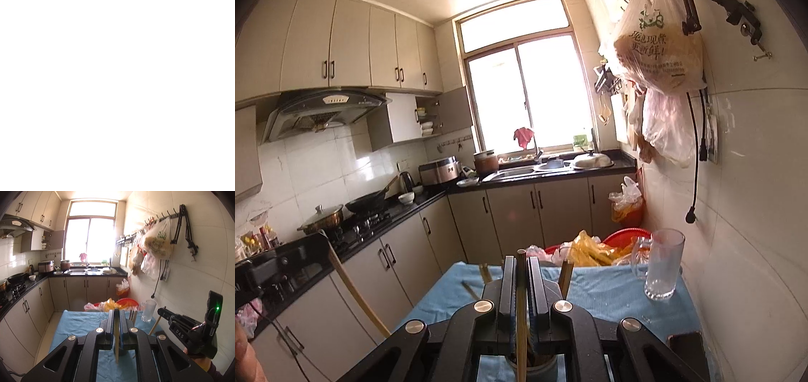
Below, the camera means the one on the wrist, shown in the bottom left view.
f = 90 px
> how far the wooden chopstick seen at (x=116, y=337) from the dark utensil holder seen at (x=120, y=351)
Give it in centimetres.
30.3 centimetres.
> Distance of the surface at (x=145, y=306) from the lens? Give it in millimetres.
619 millimetres.
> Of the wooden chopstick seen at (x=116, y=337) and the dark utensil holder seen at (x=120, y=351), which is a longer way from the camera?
The dark utensil holder.
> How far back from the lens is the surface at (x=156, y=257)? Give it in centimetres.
64.0 centimetres.
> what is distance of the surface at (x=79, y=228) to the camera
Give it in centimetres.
162.4 centimetres.
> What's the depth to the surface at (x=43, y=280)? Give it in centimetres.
108.9 centimetres.
